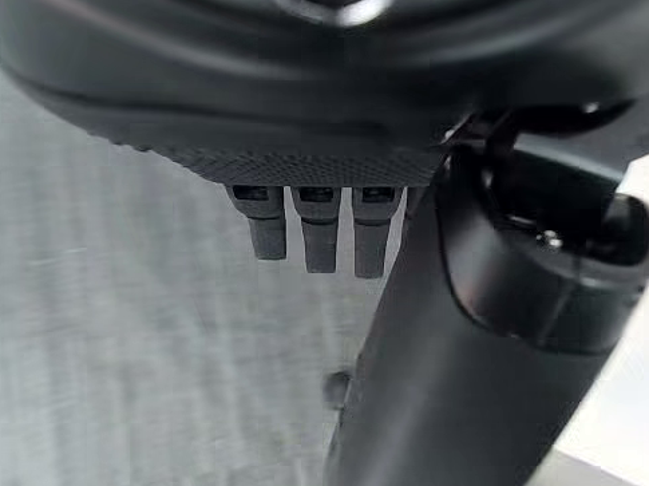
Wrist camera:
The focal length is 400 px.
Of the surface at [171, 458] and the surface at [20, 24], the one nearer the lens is the surface at [20, 24].
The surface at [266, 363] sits 55 cm from the camera.
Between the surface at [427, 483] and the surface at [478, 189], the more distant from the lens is the surface at [427, 483].
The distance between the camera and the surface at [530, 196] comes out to 6 cm.
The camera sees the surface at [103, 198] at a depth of 56 cm.
